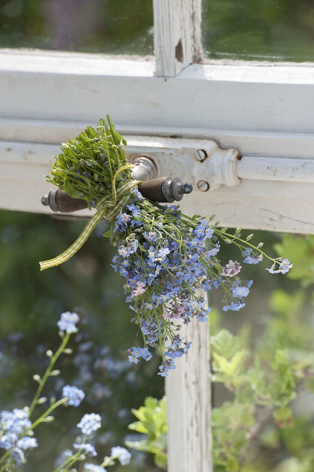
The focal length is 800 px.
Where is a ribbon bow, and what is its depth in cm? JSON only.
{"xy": [102, 212], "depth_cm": 55.3}
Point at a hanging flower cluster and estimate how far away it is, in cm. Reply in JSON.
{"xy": [152, 245], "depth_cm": 53.0}
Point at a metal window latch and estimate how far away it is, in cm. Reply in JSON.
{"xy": [145, 187], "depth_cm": 55.8}
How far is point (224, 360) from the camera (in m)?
0.71
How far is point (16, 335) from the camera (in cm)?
79.2
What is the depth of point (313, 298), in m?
0.68
